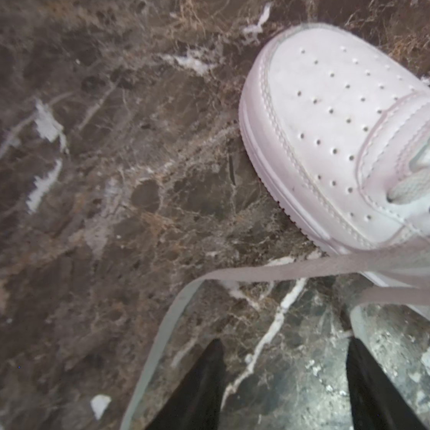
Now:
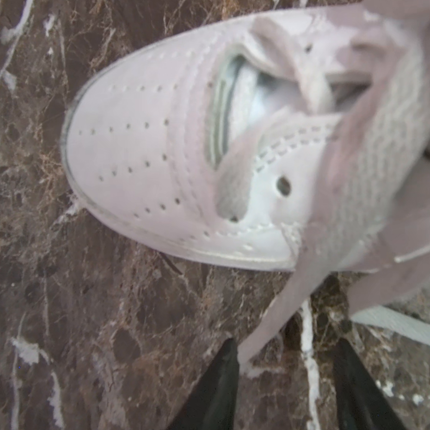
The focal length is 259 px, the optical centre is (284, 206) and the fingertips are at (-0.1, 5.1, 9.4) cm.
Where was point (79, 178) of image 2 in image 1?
[277, 75]
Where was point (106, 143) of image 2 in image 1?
[323, 79]
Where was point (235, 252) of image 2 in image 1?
[348, 213]
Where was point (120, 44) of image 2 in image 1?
out of view
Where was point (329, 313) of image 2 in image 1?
[314, 295]
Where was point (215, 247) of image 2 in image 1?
[341, 200]
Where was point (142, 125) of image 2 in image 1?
[360, 97]
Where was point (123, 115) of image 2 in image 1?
[347, 76]
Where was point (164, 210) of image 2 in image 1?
[333, 153]
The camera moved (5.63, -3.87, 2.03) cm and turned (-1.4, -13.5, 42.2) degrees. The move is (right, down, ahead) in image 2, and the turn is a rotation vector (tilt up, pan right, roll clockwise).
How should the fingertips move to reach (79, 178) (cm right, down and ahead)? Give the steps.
In image 1: (277, 75)
Lens distortion: small
Corrected for the turn = (277, 75) rotated by (1.4, 13.5, -42.2) degrees = (245, 88)
Parallax in x = 245 − 79 = 166 px
Pixels from centre = 245 − 284 = -39 px
Depth = (focal length × move right − pixels from centre × move ahead) ÷ parallax = (259 × 5.63 − (-39) × 2.03) ÷ 166 = (1458.17 − (-79.17)) ÷ 166 = 1537.34 ÷ 166 = 9.3 cm
Right of the camera = (x − centre x) × depth ÷ focal length = (79 − 284) × 9.3 ÷ 259 = -7.4 cm
Down from the camera = (y − centre y) × depth ÷ focal length = (178 − 206) × 9.3 ÷ 259 = -1.0 cm
Offset = (right, down, depth) − fingertips = (-7.4, -1.0, 9.3) − (-0.1, 5.1, 9.4) = (-7.3, -6.1, -0.1) cm
Between the fingers? no
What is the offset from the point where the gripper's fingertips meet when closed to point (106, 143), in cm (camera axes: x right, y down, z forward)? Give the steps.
In image 1: (323, 79)
Lens distortion: small
Corrected for the turn = (323, 79) rotated by (1.4, 13.5, -42.2) degrees = (280, 54)
Parallax in x = 280 − 106 = 174 px
Pixels from centre = 280 − 284 = -4 px
Depth = (focal length × move right − pixels from centre × move ahead) ÷ parallax = (259 × 5.63 − (-4) × 2.03) ÷ 174 = (1458.17 − (-8.12)) ÷ 174 = 1466.29 ÷ 174 = 8.4 cm
Right of the camera ≈ -5.8 cm
Down from the camera ≈ -1.9 cm
Offset = (right, down, depth) − fingertips = (-5.8, -1.9, 8.4) − (-0.1, 5.1, 9.4) = (-5.7, -7.0, -1.0) cm
Between the fingers? no
